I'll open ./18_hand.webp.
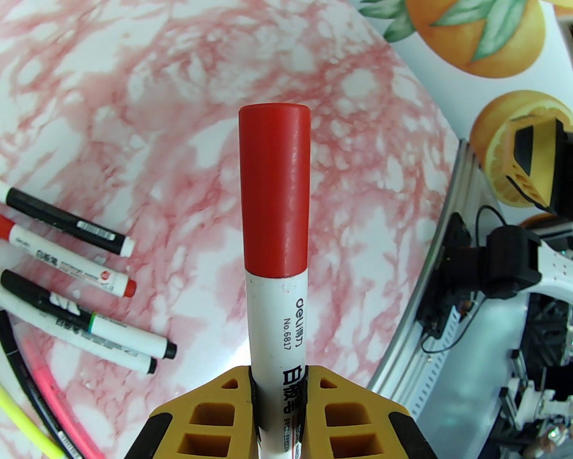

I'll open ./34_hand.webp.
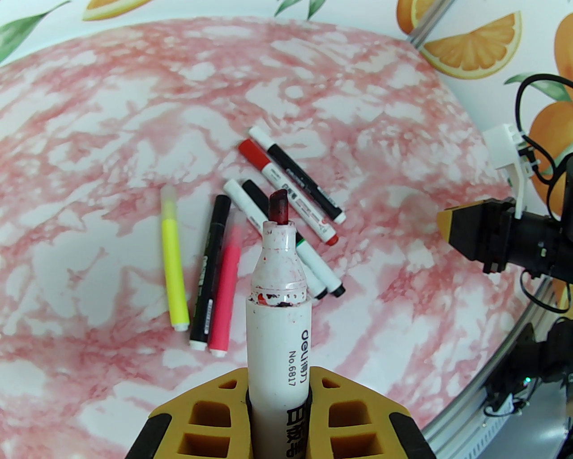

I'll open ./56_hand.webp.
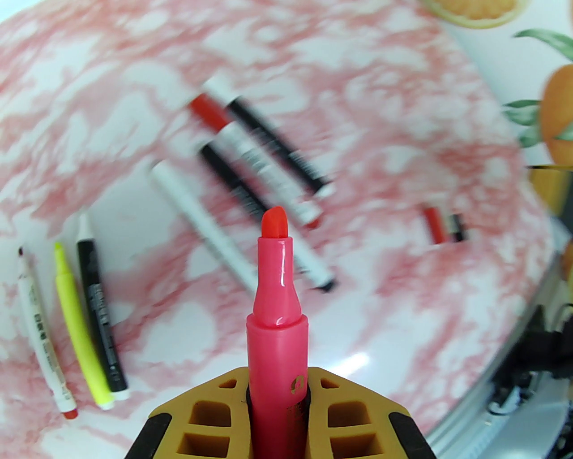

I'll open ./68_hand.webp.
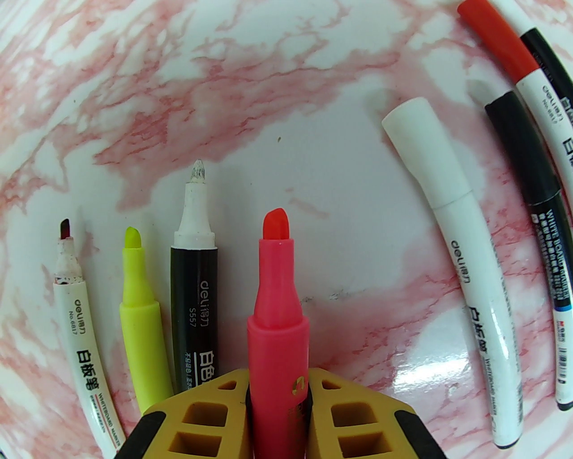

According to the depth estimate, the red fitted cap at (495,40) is 7.0 centimetres from the camera.
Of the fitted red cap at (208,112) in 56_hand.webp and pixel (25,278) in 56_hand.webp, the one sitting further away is the fitted red cap at (208,112) in 56_hand.webp.
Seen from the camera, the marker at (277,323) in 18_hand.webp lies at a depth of 7.0 centimetres.
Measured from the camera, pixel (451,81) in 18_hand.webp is 45.0 centimetres away.
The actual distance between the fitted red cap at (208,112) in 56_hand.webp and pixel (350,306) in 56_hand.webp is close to 19.6 centimetres.
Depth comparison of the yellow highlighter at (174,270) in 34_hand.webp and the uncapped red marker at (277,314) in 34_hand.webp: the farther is the yellow highlighter.
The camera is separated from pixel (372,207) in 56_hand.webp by 26.9 centimetres.
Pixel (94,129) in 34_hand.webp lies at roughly 28.2 centimetres from the camera.
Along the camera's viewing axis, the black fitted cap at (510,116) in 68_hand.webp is 7.0 centimetres out.
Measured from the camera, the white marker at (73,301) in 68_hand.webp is 9.6 centimetres away.
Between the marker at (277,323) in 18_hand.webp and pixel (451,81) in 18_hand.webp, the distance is 59.0 centimetres.
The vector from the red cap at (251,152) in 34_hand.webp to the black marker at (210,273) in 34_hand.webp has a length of 13.9 centimetres.
